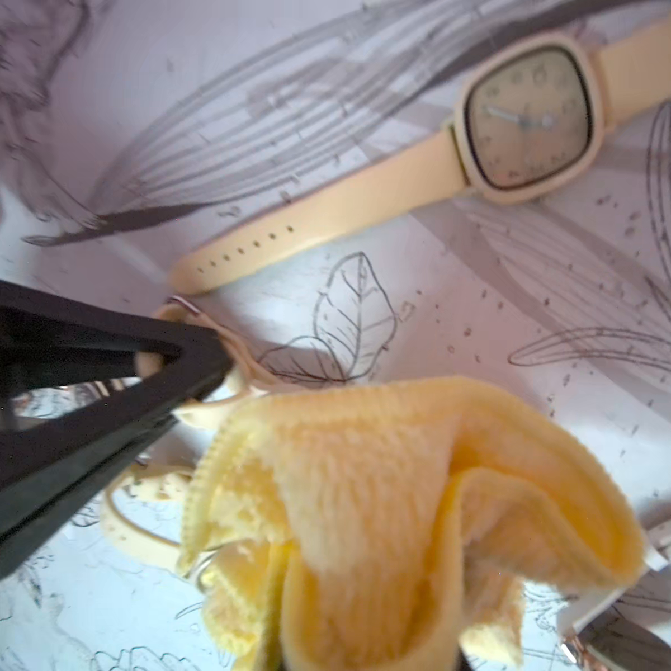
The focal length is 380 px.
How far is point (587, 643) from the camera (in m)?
0.117
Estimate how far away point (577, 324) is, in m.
0.110
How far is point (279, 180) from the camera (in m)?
0.125
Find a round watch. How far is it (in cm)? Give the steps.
Pixel: (543, 99)
Opposite edges: (478, 68), (550, 190)
Span in pixels = sqrt((550 - 478)^2 + (190 - 68)^2) = 142 px
Real span ≈ 3.4 cm
Distance = focal length * real span / span in pixels = 380 * 3.4 / 142 = 9.1 cm
